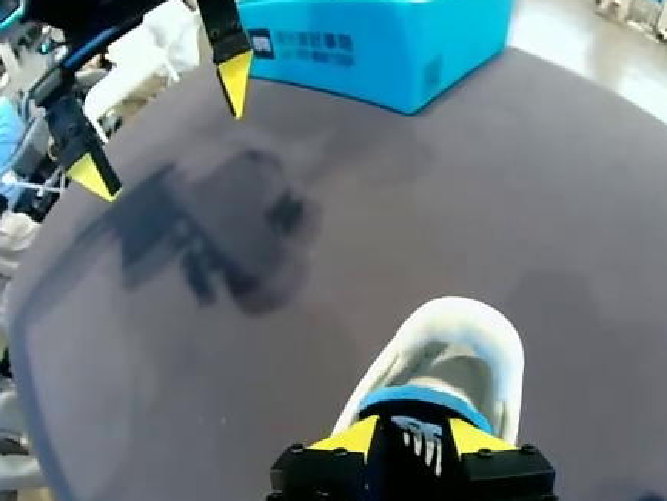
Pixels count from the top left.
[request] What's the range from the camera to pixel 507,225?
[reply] 246 mm.
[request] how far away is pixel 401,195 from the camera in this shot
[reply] 284 mm.
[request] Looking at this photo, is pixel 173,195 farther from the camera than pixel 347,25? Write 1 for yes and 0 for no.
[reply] 1
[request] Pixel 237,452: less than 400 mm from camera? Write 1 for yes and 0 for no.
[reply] 1
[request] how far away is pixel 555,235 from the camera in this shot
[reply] 232 mm.
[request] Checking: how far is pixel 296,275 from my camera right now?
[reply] 261 mm.
